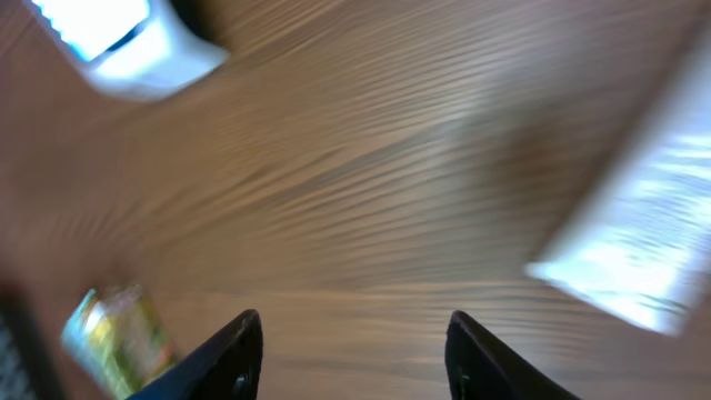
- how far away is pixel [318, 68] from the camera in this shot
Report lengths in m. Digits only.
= 0.279
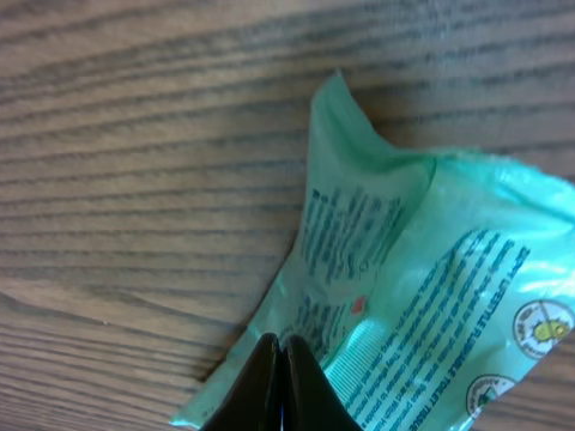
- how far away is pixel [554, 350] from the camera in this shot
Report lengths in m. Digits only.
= 0.119
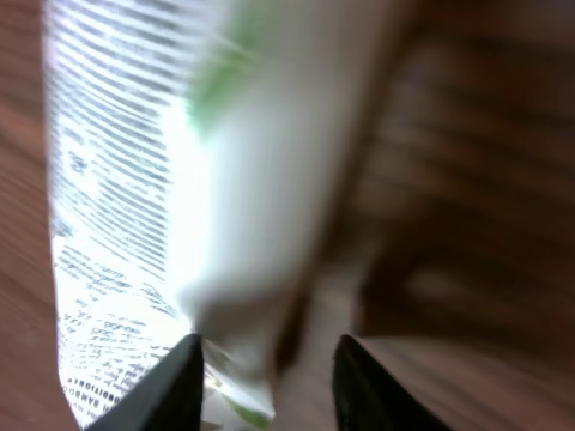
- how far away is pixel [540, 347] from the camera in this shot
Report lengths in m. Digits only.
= 0.090
